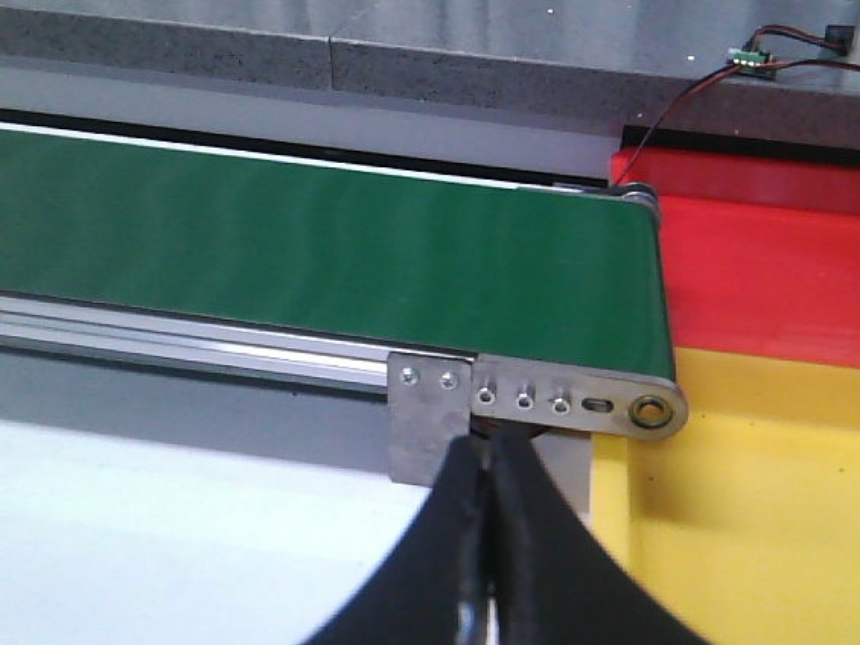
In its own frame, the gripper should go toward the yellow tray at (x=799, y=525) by 13 cm right and 13 cm down.
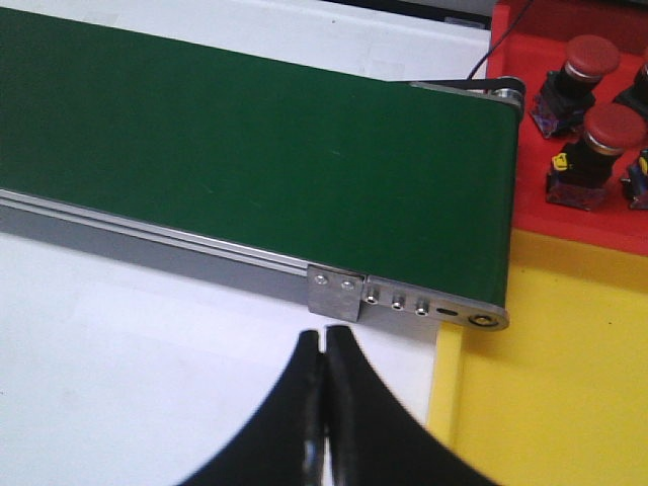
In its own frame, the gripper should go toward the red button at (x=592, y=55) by 19 cm right and 6 cm up.
